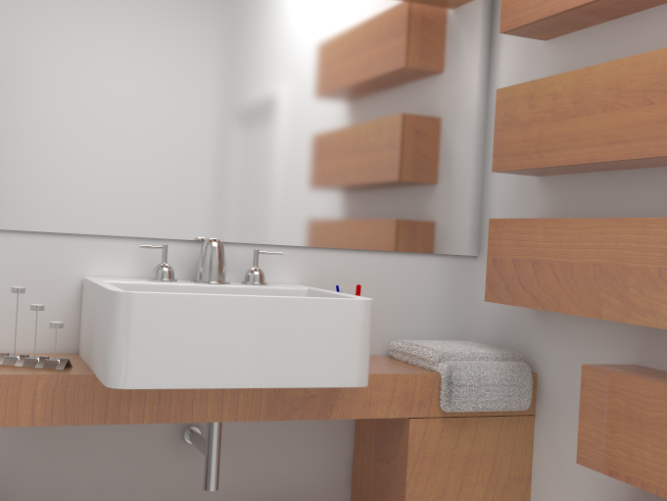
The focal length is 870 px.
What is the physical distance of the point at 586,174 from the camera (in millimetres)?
2435

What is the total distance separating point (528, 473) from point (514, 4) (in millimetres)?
1367

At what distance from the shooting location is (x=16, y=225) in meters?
2.33

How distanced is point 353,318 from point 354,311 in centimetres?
2

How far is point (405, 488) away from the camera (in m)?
2.43

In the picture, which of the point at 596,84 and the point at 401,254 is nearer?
the point at 596,84

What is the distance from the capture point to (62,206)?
7.81 feet

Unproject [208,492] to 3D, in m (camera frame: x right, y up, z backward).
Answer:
(-0.37, -0.72, -2.58)

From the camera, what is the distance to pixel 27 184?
7.68ft

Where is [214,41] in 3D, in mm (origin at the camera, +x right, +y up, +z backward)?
(-349, 614, -2534)

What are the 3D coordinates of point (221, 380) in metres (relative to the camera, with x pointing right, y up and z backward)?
(-0.26, -0.30, -2.02)

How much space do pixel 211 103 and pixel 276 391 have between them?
0.87 m

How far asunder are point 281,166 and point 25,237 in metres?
0.77

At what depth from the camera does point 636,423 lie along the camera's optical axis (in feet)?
6.54

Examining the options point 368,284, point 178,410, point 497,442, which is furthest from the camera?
point 368,284

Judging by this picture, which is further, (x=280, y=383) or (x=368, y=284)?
(x=368, y=284)

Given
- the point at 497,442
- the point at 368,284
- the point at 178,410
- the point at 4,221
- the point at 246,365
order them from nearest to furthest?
the point at 246,365, the point at 178,410, the point at 4,221, the point at 497,442, the point at 368,284

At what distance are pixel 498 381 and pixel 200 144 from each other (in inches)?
43.2

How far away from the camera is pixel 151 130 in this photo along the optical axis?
8.10 feet

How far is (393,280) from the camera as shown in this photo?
280 centimetres

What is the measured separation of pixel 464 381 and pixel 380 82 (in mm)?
972

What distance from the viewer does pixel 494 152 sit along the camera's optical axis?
257 cm

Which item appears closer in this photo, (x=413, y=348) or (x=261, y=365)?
(x=261, y=365)
